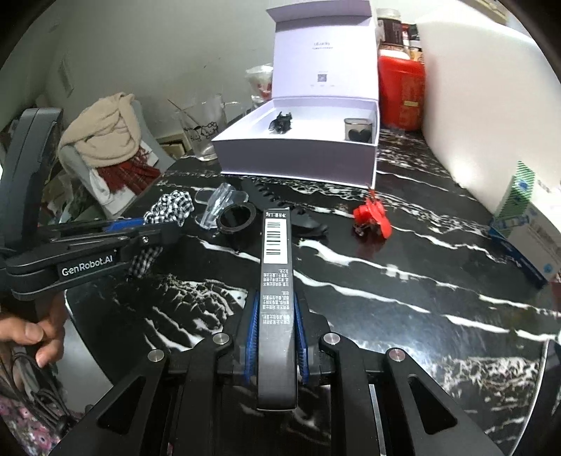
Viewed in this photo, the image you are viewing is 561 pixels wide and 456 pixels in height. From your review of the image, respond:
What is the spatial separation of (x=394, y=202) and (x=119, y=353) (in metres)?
0.338

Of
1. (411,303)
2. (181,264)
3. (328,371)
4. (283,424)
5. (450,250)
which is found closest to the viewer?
(328,371)

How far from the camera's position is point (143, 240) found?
13.5cm

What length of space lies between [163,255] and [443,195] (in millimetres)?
357

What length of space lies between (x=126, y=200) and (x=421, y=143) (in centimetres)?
100.8

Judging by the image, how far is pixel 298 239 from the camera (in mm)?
209

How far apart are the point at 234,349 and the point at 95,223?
0.549ft

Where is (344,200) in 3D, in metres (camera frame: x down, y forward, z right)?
(-0.045, 0.234, 0.077)

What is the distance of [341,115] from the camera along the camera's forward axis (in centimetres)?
37.1

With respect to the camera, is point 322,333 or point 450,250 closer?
point 322,333

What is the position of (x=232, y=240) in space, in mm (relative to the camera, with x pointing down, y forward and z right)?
(1, 203, -42)

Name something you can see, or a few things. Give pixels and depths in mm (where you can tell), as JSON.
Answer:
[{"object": "red clip", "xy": [372, 218], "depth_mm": 179}, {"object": "barcode", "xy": [277, 253], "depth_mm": 122}, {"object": "white board", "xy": [484, 105]}, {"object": "red canister", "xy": [401, 91], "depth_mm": 280}, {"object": "hair tie", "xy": [172, 207]}]

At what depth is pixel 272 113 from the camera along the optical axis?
0.407 m

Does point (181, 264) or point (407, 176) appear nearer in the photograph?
point (181, 264)

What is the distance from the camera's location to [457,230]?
0.177 m

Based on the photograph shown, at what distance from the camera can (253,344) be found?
0.085m

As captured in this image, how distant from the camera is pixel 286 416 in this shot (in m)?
0.109

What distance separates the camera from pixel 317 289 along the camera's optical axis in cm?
17.1
